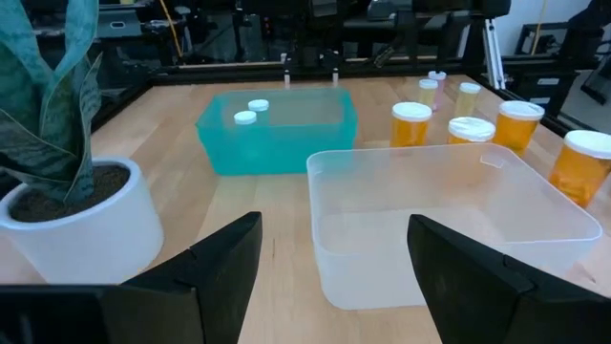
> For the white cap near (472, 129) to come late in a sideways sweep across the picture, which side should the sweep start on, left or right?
Left.
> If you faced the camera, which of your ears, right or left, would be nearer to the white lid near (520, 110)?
Left.
